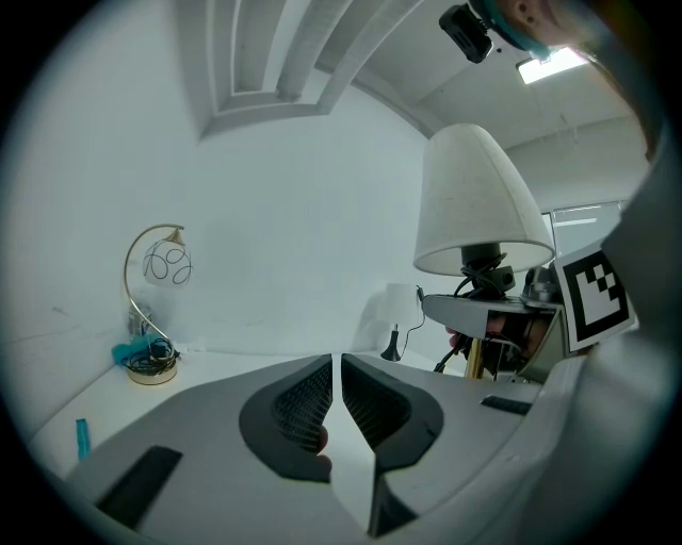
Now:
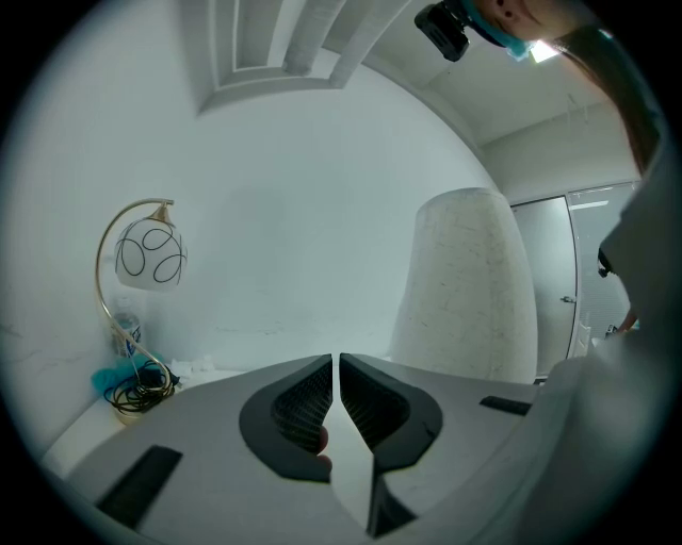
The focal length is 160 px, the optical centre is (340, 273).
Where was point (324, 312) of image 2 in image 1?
[296, 310]
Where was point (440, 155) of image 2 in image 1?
[418, 175]
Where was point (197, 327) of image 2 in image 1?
[196, 316]
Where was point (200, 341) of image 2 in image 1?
[198, 327]
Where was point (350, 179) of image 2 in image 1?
[324, 202]
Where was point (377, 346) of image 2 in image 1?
[342, 341]
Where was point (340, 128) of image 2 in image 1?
[320, 155]
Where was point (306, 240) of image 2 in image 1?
[284, 252]
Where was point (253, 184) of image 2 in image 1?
[244, 206]
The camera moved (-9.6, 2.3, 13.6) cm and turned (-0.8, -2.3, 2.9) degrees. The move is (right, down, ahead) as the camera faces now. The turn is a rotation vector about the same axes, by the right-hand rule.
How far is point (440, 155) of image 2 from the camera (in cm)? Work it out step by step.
Match in image 1: (418, 175)
Lens distortion: too large to triangulate
Depth by eye ~ 82.1 cm
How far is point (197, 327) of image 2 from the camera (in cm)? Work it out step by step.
Match in image 1: (196, 316)
Lens distortion: too large to triangulate
Depth by eye ~ 37.1 cm
